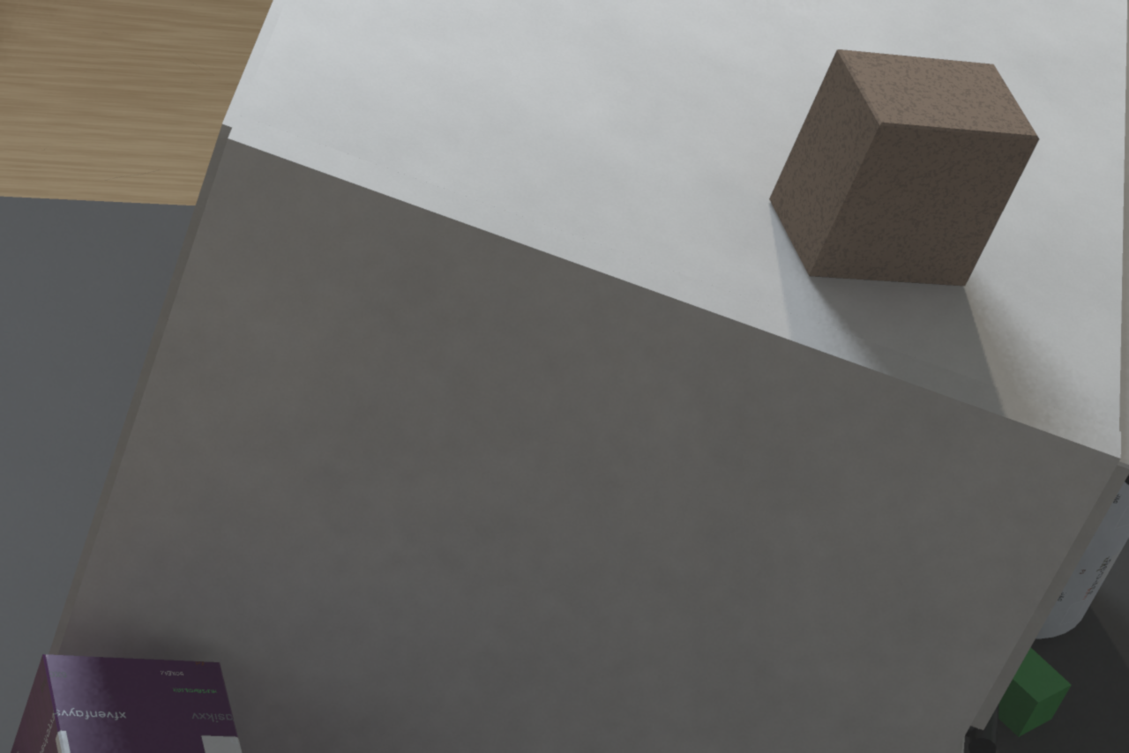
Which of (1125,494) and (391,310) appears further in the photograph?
(1125,494)

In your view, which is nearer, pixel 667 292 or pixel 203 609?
pixel 667 292

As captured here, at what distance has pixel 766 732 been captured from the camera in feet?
4.044

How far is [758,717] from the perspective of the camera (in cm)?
122.9

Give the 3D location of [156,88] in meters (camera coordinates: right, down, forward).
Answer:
(-0.359, -0.254, 3.076)

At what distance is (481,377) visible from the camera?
3.801 feet

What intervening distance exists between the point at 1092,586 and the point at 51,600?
0.469m

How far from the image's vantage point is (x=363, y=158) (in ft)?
3.719

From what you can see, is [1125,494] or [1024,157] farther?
[1125,494]

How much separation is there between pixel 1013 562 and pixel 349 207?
25.4 cm

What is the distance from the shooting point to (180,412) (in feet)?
3.888

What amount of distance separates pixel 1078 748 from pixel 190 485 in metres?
0.489

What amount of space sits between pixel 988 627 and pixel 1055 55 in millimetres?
255

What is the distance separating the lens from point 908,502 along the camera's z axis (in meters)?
1.164

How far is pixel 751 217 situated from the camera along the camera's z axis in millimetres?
1180

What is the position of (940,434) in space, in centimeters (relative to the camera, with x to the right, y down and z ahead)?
(12.3, 1.9, 114.6)

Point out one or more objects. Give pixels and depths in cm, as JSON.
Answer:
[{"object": "block", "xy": [1032, 695], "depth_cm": 150.1}]

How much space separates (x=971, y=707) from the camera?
3.979 ft
